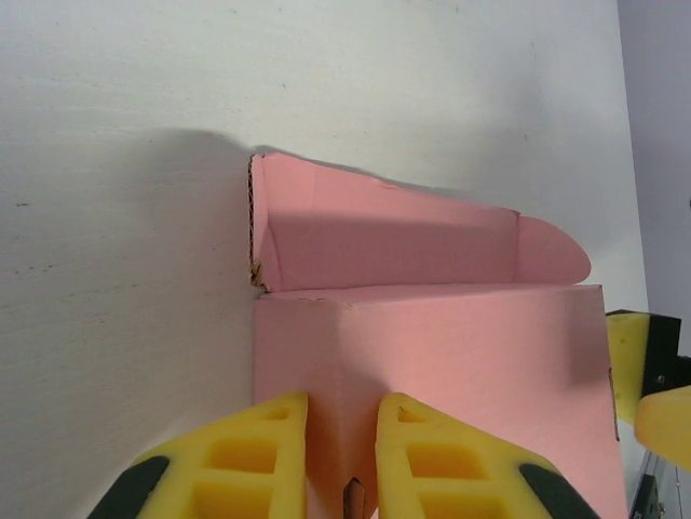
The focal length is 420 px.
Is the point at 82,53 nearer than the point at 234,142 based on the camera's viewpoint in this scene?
Yes

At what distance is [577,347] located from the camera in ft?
0.494

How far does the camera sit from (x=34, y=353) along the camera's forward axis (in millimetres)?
78

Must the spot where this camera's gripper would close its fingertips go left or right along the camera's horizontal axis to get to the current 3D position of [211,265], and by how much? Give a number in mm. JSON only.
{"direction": "left", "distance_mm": 34}

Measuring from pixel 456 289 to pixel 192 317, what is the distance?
7.9 cm

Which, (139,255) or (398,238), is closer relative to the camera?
(139,255)

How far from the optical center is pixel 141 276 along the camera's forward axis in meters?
0.092

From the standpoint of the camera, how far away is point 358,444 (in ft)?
0.268

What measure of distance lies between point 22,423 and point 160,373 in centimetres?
2.5

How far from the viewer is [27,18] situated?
0.262 ft

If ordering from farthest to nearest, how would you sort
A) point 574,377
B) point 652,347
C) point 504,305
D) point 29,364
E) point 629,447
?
point 629,447
point 652,347
point 574,377
point 504,305
point 29,364

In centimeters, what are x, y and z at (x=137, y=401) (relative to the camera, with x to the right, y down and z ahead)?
(-4.4, 3.0, 9.0)

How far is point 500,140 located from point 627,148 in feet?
1.152

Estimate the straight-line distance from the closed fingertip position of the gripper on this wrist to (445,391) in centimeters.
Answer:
2.5

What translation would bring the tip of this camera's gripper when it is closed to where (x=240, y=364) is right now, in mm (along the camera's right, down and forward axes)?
(-28, -8, 15)

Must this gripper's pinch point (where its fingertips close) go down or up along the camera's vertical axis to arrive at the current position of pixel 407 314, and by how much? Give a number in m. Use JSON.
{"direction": "up", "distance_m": 0.022}

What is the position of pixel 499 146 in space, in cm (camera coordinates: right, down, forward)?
(8.6, -6.2, 23.0)

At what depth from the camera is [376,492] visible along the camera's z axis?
8.3cm

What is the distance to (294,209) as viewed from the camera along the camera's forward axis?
0.392 feet

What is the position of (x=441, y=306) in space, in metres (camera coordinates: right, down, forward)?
(0.024, 0.012, 0.104)

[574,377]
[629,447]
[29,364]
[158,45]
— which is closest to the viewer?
[29,364]

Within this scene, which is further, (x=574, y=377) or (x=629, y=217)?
(x=629, y=217)

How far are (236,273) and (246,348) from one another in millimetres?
20

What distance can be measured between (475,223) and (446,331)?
0.102 meters

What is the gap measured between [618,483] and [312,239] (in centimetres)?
15.4

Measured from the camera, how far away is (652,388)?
19.3 centimetres

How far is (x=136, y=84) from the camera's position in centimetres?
9.4
